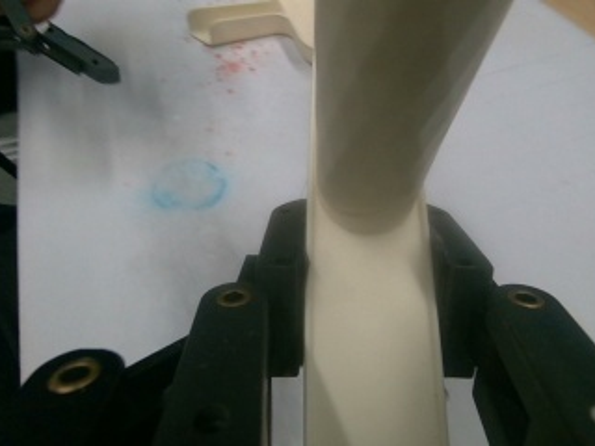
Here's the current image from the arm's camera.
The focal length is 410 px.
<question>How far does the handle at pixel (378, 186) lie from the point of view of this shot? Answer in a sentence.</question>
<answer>It's roughly 8.2 cm from the lens.</answer>
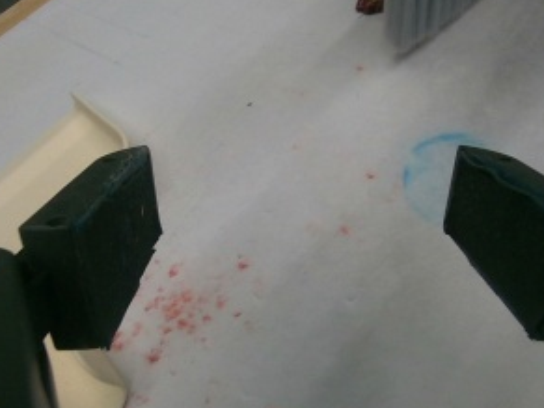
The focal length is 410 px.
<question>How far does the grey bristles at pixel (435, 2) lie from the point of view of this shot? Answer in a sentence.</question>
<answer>It's roughly 20.5 cm from the lens.</answer>
